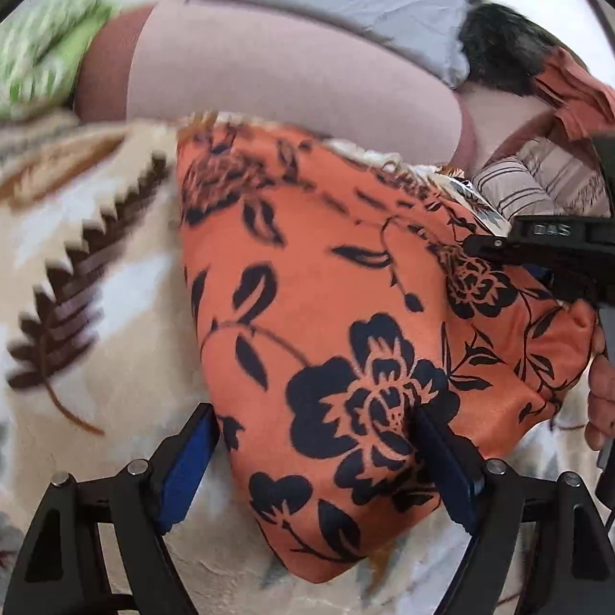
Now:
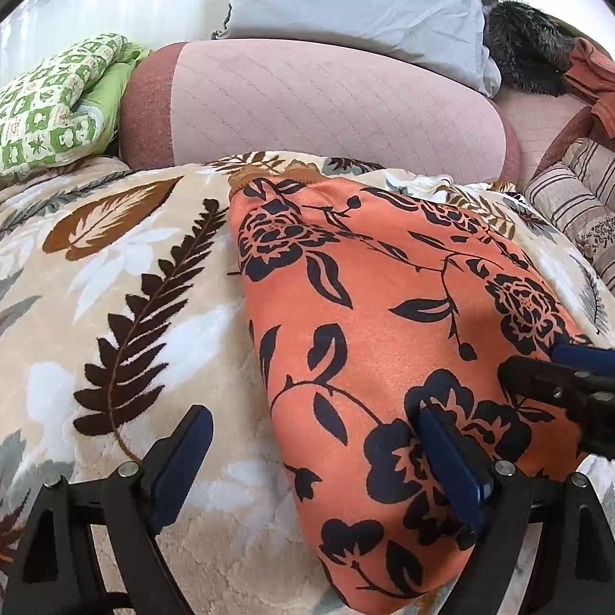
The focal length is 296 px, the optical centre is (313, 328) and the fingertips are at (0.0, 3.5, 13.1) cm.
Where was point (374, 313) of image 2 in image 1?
[308, 256]
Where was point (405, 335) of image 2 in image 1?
[338, 280]
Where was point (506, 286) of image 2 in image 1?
[449, 248]
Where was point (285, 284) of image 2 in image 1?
[220, 227]
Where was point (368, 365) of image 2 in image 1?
[296, 307]
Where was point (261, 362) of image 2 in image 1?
[192, 308]
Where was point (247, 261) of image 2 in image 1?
[187, 207]
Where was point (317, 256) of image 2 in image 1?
[255, 200]
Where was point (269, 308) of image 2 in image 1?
[202, 250]
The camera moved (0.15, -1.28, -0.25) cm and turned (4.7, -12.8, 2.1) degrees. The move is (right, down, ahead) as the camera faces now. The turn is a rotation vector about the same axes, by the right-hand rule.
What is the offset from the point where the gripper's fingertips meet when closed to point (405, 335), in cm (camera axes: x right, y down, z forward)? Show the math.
Same point in image 1: (338, 280)
Lens distortion: small
Corrected for the turn = (338, 280) rotated by (-4.7, 12.8, -2.1) degrees = (405, 301)
Shift in y = 301 - 335 = -34 px
Pixels from centre = 301 - 328 = -27 px
Depth = (focal length * move down - pixels from centre * move ahead) / shift = (296 * (-1.28) - (-27) * (-0.25)) / (-34) = (-378.88 - 6.75) / (-34) = -385.63 / (-34) = 11.3 cm
Right of the camera: about 3.7 cm
Down from the camera: about 0.3 cm
From the fingertips = (right, down, depth) - fingertips = (3.7, 0.3, 11.3) - (0.0, 3.5, 13.1) = (3.7, -3.2, -1.8) cm
Is that point where the fingertips would close? no
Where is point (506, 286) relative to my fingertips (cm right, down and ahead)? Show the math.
Same point in image 1: (449, 248)
Lens distortion: too large to triangulate
Depth: about 16.4 cm
Right of the camera: about 12.8 cm
Down from the camera: about -2.8 cm
From the fingertips = (right, down, depth) - fingertips = (12.8, -2.8, 16.4) - (0.0, 3.5, 13.1) = (12.8, -6.3, 3.3) cm
Is that point where the fingertips would close? no
